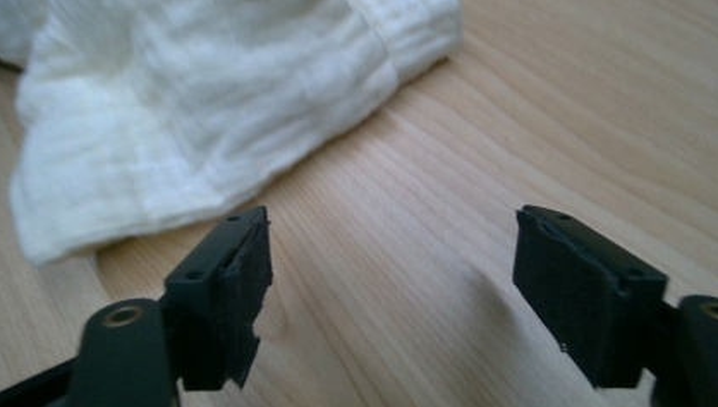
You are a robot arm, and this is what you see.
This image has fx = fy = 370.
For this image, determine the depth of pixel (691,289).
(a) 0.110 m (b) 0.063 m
a
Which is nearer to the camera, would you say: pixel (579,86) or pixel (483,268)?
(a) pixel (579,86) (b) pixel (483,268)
b
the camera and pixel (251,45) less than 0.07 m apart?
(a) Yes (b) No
b
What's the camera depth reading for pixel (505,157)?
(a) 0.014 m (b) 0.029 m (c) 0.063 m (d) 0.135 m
d
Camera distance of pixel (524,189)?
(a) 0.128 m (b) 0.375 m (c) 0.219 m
a
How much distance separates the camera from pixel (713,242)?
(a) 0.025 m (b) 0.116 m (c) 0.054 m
b
